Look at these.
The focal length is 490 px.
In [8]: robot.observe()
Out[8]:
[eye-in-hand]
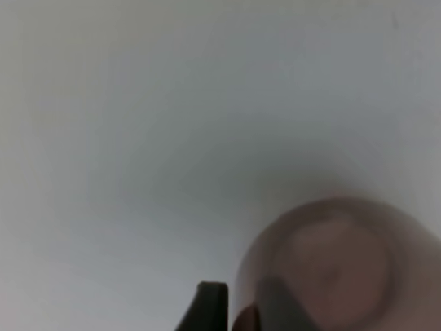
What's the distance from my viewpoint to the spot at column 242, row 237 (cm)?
~15.1 cm
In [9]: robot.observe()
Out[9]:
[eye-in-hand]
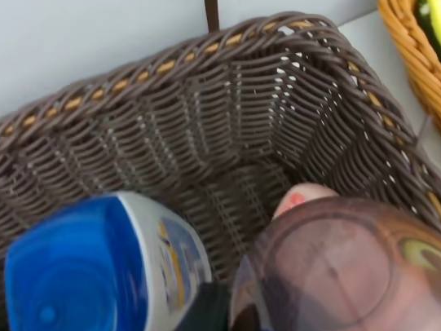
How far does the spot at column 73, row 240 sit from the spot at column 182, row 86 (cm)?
~12.6 cm
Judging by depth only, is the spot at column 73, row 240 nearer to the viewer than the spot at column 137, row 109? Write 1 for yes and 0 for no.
1
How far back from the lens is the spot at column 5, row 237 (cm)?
~28.2 cm
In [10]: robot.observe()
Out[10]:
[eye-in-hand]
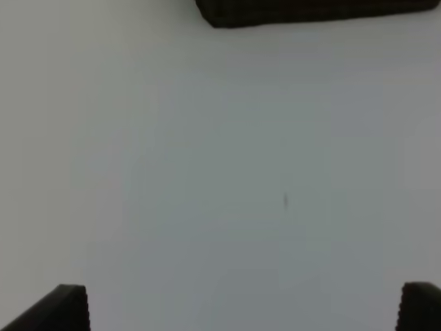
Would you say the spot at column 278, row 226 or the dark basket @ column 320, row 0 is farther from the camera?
The dark basket @ column 320, row 0
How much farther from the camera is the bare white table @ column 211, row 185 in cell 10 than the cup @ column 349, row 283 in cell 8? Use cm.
22.0 cm
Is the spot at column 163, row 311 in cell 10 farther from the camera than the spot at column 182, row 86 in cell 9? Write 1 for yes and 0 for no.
1
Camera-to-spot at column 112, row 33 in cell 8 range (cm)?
~13.9 cm
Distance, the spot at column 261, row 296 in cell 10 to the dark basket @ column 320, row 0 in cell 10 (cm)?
~27.8 cm
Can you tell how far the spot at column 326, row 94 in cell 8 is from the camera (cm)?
~14.2 cm
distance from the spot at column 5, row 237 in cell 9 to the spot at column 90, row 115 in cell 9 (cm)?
~10.1 cm
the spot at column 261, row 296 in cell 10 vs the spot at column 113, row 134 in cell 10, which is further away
The spot at column 113, row 134 in cell 10
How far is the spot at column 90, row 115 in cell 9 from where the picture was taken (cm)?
~23.2 cm
